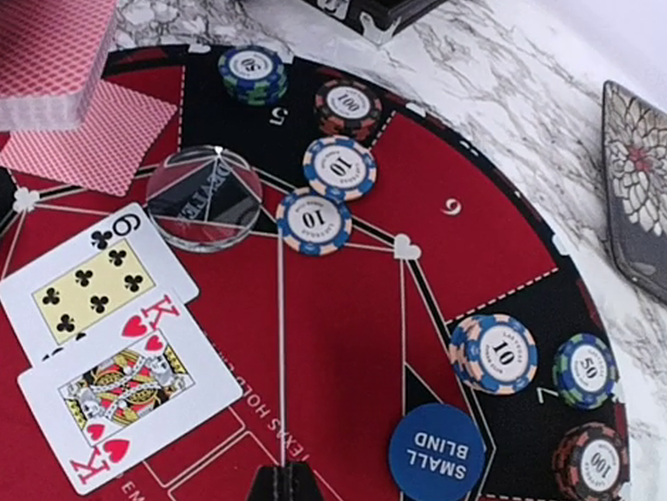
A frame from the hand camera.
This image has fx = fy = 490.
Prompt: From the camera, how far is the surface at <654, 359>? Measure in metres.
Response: 0.267

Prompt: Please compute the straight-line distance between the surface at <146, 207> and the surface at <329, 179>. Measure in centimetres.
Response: 9.8

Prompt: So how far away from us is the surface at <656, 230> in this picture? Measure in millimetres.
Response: 306

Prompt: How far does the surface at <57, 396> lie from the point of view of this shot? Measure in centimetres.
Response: 18.9

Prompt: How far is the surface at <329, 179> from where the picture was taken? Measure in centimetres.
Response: 25.6

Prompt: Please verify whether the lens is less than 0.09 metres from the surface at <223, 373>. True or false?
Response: false

